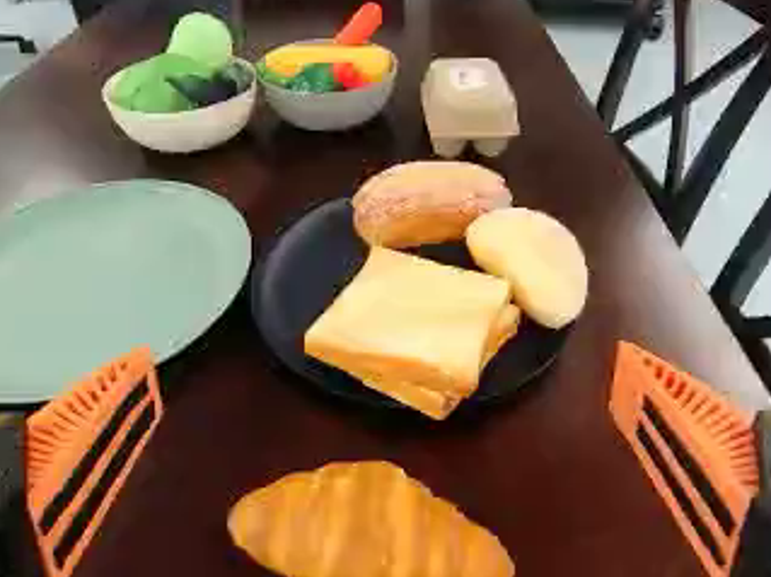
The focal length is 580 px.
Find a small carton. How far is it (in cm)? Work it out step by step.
Position in the image: (470, 105)
Edge pixels: (421, 108), (516, 108)
Span in pixels = 516 − 421 = 95 px
Physical span ≈ 9.9 cm
Depth = focal length × physical span / span in pixels = 580 × 9.9 / 95 = 60.4 cm
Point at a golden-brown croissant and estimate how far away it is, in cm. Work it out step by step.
Position in the image: (368, 541)
Edge pixels: (230, 538), (496, 538)
Span in pixels = 496 − 230 = 266 px
Physical span ≈ 13.3 cm
Depth = focal length × physical span / span in pixels = 580 × 13.3 / 266 = 29.0 cm
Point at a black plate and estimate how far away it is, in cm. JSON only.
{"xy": [501, 370], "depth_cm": 38.7}
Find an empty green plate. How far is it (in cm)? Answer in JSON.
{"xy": [73, 290], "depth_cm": 45.0}
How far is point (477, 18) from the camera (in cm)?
100.4
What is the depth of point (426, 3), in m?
1.073
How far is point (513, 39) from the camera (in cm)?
91.4
